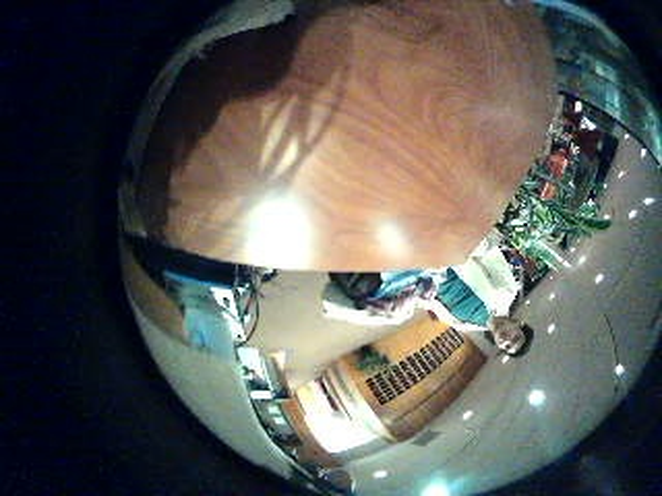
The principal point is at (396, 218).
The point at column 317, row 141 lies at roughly 7.6 centimetres from the camera.
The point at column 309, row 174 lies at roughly 8.4 centimetres from the camera.
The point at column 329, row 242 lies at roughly 12.1 centimetres from the camera.
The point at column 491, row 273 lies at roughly 71.3 centimetres from the camera.
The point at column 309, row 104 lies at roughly 6.2 centimetres from the camera.
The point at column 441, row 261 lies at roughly 28.3 centimetres from the camera.
